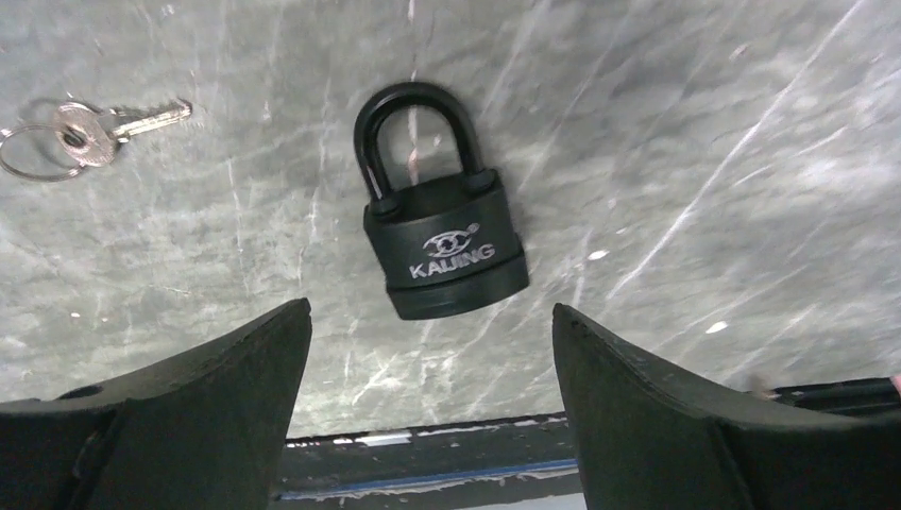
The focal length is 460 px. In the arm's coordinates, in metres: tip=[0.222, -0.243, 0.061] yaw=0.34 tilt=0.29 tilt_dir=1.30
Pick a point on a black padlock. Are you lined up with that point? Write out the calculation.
Black padlock: at (436, 223)
Spot straight below the gripper: (422, 267)
Error right in the image: about 0.005 m
Error up in the image: about 0.017 m
Image right, in the arm's axes = (cos(yaw), sin(yaw)) = (cos(0.34), sin(0.34)) = (0.943, 0.333)
Image up, in the arm's axes = (-sin(yaw), cos(yaw)) = (-0.333, 0.943)
Move = error right * image right + error up * image up = 0.005 * (0.943, 0.333) + 0.017 * (-0.333, 0.943) = (-0.001, 0.018) m
Goal = tip + move = (0.222, -0.243) + (-0.001, 0.018) = (0.221, -0.225) m
Length of the move = sqrt((-0.001)^2 + 0.018^2) = 0.018 m
Lined up (within 0.02 m)? 0.018 < 0.02, so yes
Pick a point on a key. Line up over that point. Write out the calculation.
Key: at (91, 142)
Spot straight below the gripper: (422, 267)
Error right in the image: about -0.106 m
Error up in the image: about 0.043 m
Image right, in the arm's axes = (cos(yaw), sin(yaw)) = (cos(0.34), sin(0.34)) = (0.943, 0.333)
Image up, in the arm's axes = (-sin(yaw), cos(yaw)) = (-0.333, 0.943)
Move = error right * image right + error up * image up = -0.106 * (0.943, 0.333) + 0.043 * (-0.333, 0.943) = (-0.114, 0.005) m
Goal = tip + move = (0.222, -0.243) + (-0.114, 0.005) = (0.108, -0.238) m
Length of the move = sqrt((-0.114)^2 + 0.005^2) = 0.114 m
Lined up to begin with (within 0.02 m)? 0.114 >= 0.02, so no
